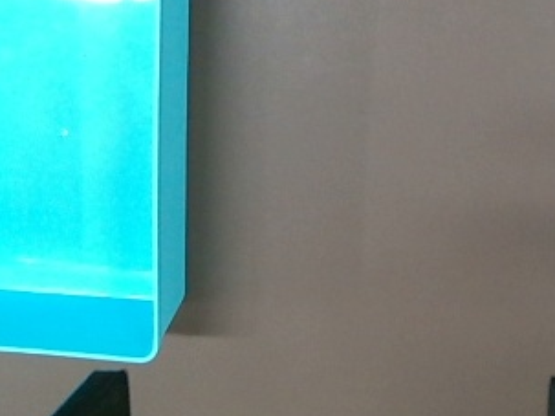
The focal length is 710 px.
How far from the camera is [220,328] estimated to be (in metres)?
0.686

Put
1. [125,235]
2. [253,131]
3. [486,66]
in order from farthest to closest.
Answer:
[125,235], [253,131], [486,66]

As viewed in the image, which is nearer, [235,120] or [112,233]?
[235,120]

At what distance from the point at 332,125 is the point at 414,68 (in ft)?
0.286

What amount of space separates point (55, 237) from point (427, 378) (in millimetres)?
367

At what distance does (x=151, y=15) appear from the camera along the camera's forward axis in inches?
24.62

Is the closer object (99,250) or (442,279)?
(442,279)

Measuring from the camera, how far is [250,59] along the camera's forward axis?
0.618 meters

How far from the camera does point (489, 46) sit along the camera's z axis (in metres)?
0.577

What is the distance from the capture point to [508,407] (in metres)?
0.655

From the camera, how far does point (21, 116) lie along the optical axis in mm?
669

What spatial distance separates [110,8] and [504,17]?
33.9 centimetres

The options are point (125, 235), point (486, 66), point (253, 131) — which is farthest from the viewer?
point (125, 235)

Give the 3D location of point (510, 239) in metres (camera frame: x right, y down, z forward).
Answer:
(0.207, 0.028, 0.616)

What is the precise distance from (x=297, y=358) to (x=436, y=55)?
0.307 m

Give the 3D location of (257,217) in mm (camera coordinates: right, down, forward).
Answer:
(-16, 7, 652)

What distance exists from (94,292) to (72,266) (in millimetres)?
31

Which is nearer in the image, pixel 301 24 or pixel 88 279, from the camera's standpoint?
pixel 301 24

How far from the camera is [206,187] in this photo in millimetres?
654

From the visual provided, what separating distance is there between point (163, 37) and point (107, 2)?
113mm

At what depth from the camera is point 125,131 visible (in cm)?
65.6

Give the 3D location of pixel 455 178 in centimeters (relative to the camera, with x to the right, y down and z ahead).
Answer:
(15.6, -2.6, 61.1)

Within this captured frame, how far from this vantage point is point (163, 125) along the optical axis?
0.575 meters
